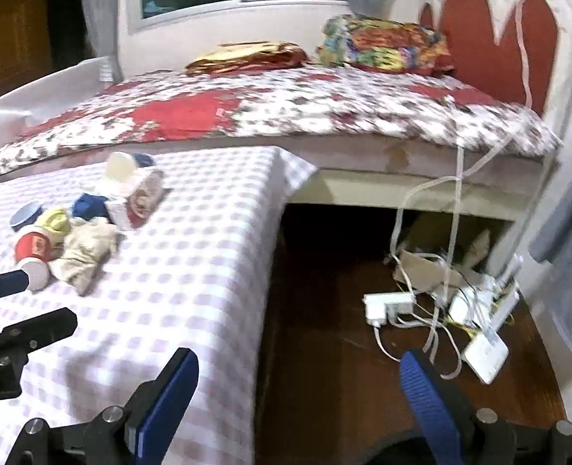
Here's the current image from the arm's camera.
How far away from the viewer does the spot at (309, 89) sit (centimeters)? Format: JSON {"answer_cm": 71.9}
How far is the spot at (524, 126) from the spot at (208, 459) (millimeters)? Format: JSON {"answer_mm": 862}
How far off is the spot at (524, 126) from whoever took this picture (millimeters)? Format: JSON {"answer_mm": 541}
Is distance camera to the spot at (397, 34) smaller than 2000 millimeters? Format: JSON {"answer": true}
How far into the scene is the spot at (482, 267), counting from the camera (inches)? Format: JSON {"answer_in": 34.7}
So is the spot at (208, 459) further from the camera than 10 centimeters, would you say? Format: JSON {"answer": true}
